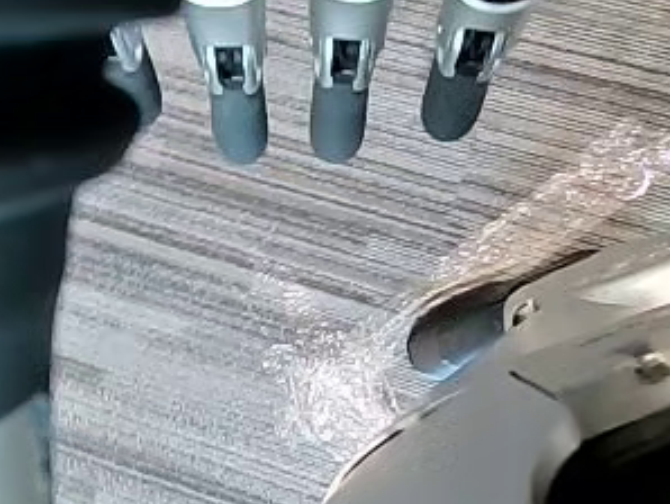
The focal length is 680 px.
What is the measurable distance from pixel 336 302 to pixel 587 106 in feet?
0.807

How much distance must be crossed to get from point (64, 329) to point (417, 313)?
32.0 centimetres

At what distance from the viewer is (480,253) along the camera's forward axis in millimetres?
555

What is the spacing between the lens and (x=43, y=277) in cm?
6.8

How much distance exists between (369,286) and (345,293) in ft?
0.070

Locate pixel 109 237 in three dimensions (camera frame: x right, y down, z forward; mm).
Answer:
(-203, -13, 601)

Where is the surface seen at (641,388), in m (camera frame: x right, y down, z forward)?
(0.081, 0.037, 0.183)

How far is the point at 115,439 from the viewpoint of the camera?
598 mm

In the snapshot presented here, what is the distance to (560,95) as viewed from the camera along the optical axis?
21.53 inches

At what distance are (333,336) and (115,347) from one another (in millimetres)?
200

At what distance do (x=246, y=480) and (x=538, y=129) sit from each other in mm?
379

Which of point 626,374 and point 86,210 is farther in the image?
point 86,210

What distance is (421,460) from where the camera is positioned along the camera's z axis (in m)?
0.165

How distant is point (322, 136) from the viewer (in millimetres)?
187

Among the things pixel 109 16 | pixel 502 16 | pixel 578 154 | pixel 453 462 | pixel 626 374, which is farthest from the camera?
pixel 578 154

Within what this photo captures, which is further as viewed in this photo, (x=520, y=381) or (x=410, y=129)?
(x=410, y=129)

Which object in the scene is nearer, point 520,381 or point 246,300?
point 520,381

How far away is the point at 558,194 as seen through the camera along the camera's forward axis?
1.793 ft

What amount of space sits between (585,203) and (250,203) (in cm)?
26.8

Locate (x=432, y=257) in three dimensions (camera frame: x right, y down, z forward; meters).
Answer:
(0.079, 0.006, 0.560)

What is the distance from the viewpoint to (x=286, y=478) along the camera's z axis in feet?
1.891

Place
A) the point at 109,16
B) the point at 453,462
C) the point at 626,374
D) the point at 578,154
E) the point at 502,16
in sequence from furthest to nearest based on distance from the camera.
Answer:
the point at 578,154, the point at 626,374, the point at 453,462, the point at 502,16, the point at 109,16

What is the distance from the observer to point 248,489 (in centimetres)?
58.0
